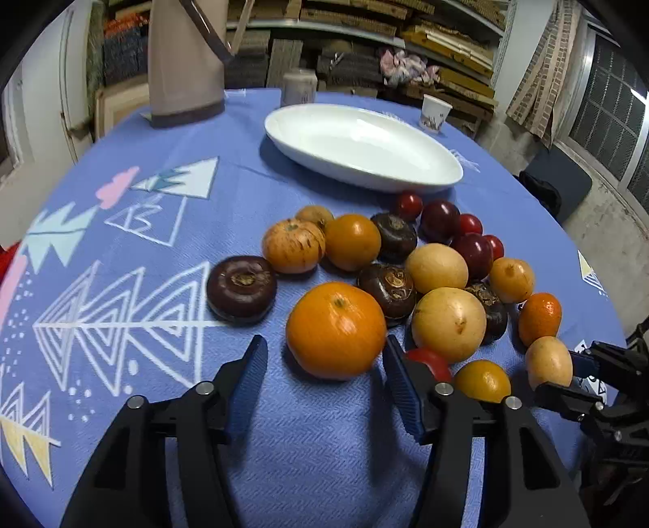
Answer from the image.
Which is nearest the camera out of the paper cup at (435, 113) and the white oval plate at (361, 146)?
the white oval plate
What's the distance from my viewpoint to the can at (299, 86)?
13.6 inches
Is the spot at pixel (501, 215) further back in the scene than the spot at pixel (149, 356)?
yes
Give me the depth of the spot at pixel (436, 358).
4.1 inches
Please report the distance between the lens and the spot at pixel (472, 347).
4.6 inches
